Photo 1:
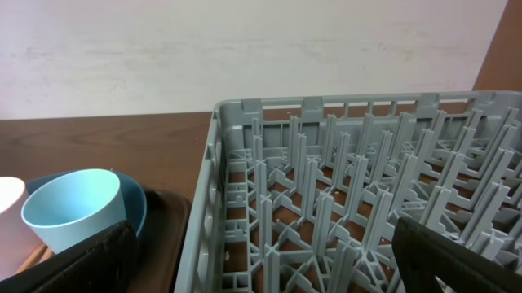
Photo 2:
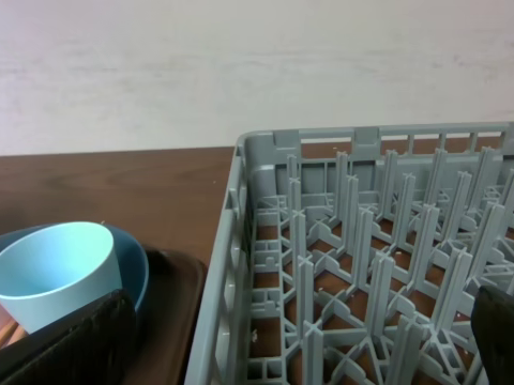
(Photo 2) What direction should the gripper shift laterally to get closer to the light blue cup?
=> left
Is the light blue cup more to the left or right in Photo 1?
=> left
